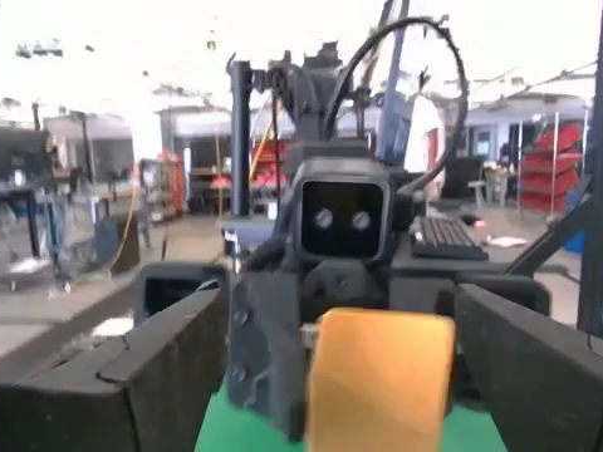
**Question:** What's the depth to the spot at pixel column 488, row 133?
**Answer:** 4.59 m

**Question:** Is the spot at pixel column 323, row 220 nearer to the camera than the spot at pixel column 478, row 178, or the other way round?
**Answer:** The spot at pixel column 323, row 220

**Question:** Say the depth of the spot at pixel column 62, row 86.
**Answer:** 4.51 m

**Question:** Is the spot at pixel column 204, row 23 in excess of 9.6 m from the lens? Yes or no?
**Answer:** No

